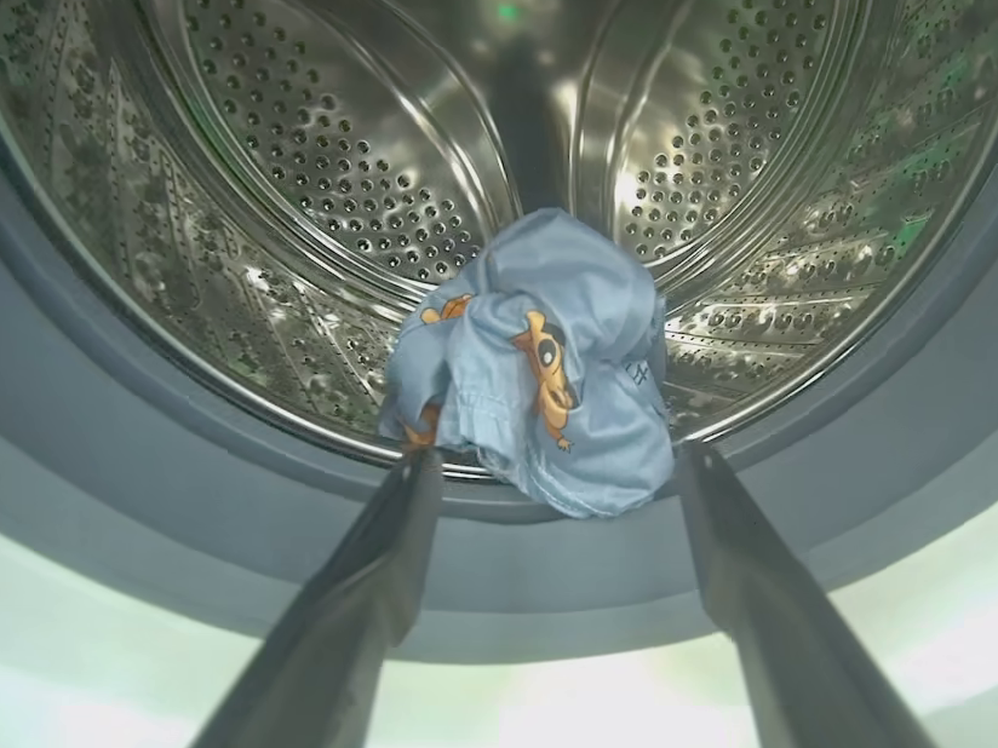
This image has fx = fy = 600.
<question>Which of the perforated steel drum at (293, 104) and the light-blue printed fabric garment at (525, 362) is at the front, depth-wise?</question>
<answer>the light-blue printed fabric garment</answer>
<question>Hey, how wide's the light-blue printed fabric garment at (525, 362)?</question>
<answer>Roughly 94 mm.</answer>
